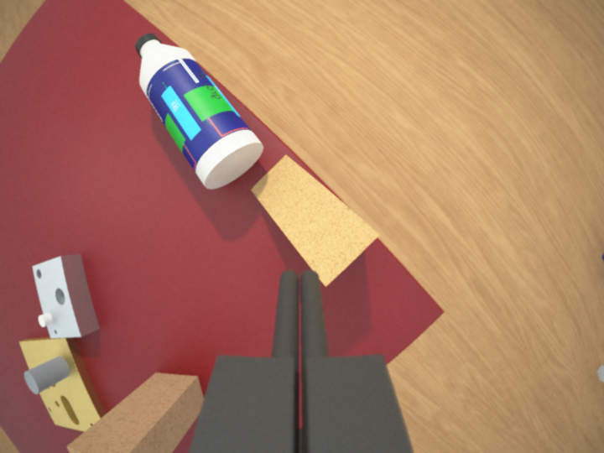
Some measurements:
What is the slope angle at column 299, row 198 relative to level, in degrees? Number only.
40
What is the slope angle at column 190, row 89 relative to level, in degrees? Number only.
22
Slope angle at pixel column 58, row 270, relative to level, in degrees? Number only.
1
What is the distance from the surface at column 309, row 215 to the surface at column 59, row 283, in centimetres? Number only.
31.7
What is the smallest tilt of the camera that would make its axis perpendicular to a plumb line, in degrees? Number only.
85
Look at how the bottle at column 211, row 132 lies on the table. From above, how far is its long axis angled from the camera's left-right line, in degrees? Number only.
53
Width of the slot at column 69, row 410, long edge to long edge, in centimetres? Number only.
2.5
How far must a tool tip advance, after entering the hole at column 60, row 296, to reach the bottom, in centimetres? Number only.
1.2
